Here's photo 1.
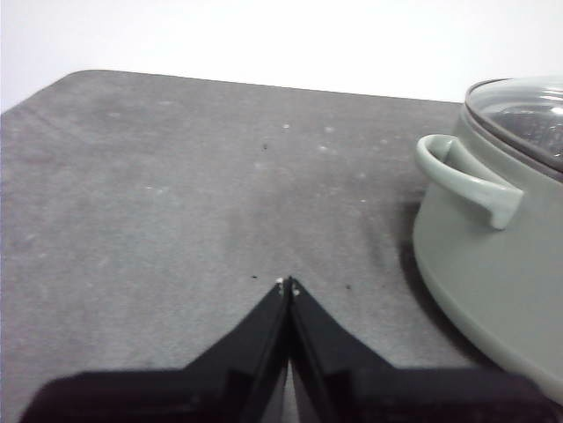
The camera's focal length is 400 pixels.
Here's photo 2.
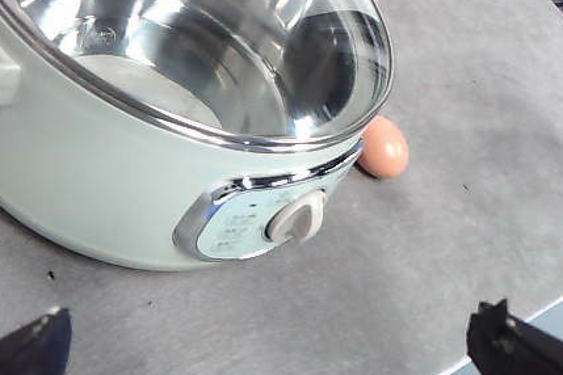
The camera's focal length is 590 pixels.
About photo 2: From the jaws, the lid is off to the left as seen in the photo.
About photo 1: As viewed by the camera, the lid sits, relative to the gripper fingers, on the right.
